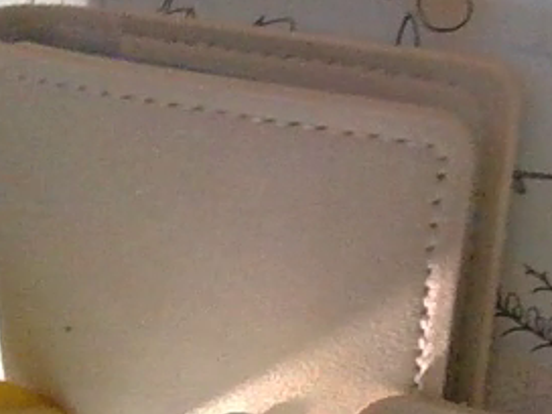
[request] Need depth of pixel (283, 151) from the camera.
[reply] around 0.089 meters
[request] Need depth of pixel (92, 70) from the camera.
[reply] around 0.096 meters
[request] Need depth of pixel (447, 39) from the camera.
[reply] around 0.097 meters
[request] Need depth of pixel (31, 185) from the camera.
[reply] around 0.107 meters
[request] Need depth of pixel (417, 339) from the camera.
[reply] around 0.093 meters
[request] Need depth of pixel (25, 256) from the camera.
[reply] around 0.114 meters
